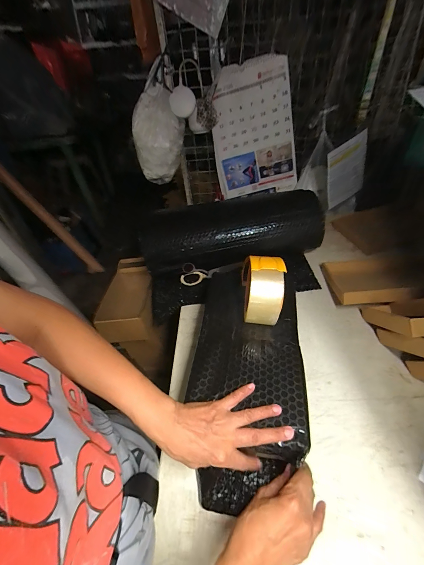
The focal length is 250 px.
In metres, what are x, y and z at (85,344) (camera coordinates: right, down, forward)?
(-0.162, 0.080, 0.325)

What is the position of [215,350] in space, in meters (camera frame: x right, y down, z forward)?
(0.006, 0.115, 0.428)

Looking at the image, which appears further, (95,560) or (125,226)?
(125,226)

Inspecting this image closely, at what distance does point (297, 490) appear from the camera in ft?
0.921

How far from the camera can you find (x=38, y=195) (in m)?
1.785

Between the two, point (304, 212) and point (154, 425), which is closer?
point (154, 425)

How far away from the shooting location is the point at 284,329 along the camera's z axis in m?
0.448

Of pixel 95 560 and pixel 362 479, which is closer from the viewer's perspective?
pixel 95 560

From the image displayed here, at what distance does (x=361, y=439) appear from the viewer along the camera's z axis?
0.426m

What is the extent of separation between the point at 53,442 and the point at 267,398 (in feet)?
0.870

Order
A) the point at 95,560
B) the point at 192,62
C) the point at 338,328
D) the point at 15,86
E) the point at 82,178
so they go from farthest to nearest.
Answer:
the point at 82,178, the point at 15,86, the point at 192,62, the point at 338,328, the point at 95,560

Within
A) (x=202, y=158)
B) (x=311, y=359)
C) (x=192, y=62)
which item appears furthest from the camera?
(x=202, y=158)

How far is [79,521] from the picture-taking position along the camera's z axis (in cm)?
19.3

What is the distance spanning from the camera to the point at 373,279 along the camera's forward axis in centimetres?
68.3

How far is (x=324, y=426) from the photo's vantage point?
44.5cm

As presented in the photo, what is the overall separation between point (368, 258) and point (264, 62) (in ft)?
2.339

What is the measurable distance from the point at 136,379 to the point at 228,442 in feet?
0.458

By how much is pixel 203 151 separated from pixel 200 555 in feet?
3.821

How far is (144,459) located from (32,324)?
0.270m

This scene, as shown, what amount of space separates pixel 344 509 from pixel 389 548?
5.7 cm

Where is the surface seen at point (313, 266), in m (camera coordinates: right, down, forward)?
(0.308, -0.050, 0.766)

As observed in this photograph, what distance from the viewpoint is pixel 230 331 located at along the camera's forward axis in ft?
1.495

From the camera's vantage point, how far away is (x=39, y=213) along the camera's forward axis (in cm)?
145.0
